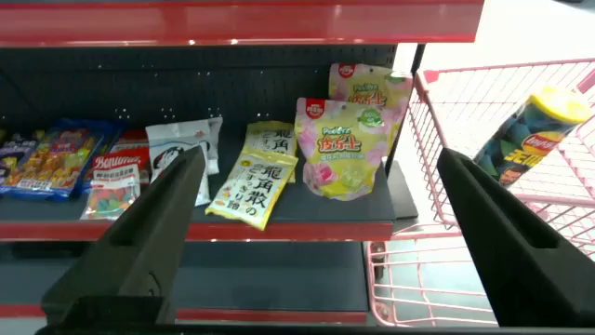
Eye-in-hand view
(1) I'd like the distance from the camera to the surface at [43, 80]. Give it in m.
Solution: I'd estimate 0.705 m.
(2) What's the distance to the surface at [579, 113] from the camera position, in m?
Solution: Close to 0.351 m.
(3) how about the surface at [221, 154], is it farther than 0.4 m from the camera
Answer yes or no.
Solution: yes
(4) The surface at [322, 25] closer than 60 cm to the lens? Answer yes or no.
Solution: yes
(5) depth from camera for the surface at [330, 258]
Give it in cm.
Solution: Approximately 94.7 cm.
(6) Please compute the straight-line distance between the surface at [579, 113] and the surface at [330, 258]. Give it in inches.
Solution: Best guess: 28.4 in.
